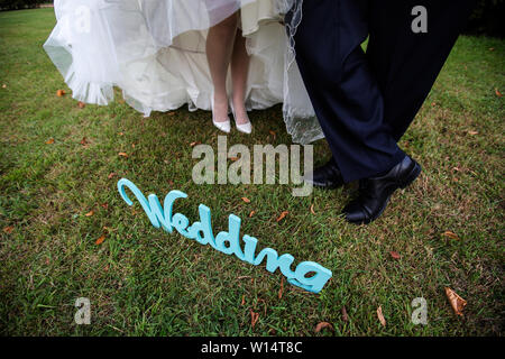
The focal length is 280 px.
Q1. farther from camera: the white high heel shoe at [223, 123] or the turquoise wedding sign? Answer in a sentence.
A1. When the white high heel shoe at [223, 123] and the turquoise wedding sign are compared by camera distance, the farther is the white high heel shoe.

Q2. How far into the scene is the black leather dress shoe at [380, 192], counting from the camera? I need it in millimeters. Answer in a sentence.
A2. The z-distance from the camera to the black leather dress shoe at [380, 192] is 765 mm.

